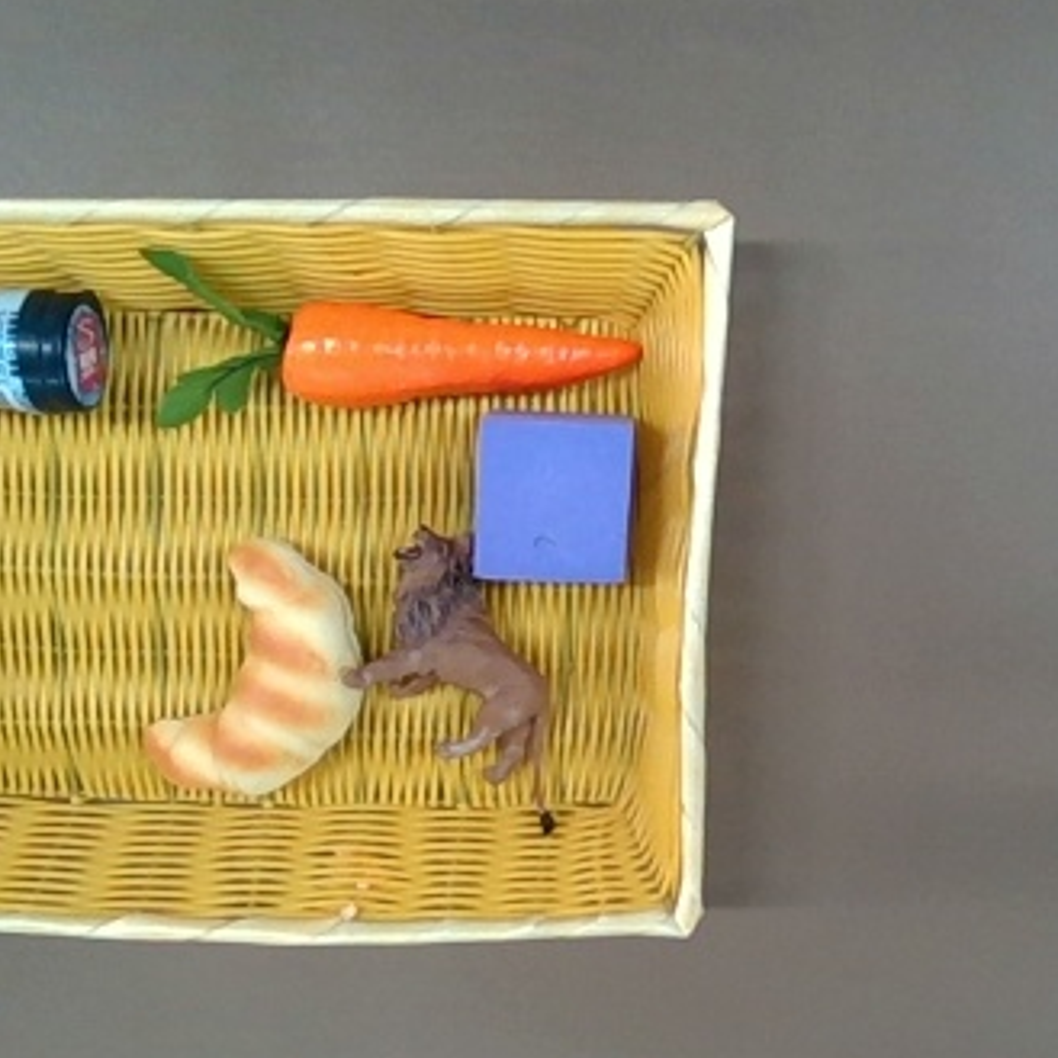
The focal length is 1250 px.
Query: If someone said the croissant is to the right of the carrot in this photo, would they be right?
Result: No.
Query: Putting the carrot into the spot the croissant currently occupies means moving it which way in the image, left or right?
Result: Left.
